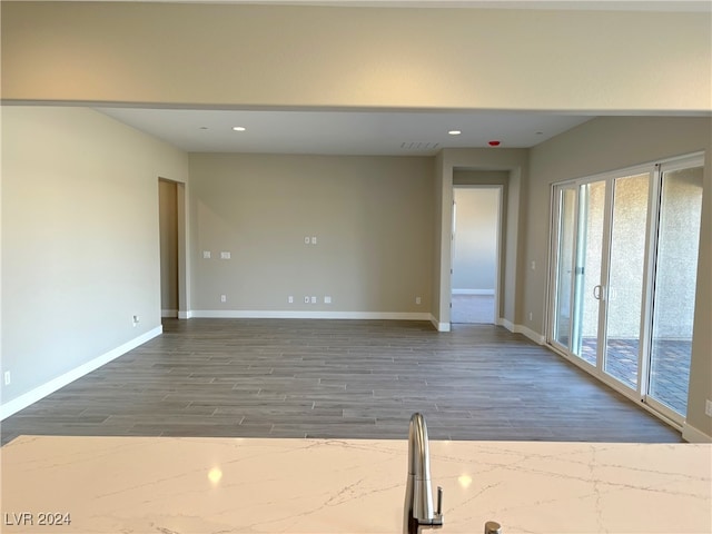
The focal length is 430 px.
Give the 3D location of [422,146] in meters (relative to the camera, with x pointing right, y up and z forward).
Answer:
(0.98, 1.79, 6.39)

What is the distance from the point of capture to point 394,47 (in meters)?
2.62

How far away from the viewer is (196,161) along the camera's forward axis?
7371mm

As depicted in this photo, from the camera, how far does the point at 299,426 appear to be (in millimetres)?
3412

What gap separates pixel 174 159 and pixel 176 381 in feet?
12.6

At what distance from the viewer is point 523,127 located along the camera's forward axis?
5129mm

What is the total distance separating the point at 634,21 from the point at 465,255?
28.4 ft

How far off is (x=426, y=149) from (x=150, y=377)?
16.0ft

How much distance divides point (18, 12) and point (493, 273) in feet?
33.3

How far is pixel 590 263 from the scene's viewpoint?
4.95 m

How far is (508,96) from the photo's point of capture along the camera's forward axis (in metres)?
2.64

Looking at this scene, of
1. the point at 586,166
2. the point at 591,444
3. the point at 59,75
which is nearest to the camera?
the point at 591,444

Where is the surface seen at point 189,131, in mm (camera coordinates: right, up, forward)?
(-2208, 1794, 5738)

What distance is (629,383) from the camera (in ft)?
13.7

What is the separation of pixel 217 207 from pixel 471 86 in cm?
570

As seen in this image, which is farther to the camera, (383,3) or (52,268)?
(52,268)

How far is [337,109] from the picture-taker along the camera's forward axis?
8.89 ft

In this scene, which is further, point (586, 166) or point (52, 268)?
point (586, 166)

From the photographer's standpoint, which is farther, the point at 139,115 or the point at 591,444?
the point at 139,115

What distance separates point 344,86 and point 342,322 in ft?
16.6

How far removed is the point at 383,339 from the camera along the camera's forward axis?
20.2ft

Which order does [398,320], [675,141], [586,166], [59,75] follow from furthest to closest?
[398,320] → [586,166] → [675,141] → [59,75]

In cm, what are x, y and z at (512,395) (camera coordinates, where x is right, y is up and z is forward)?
(148, -122, 410)
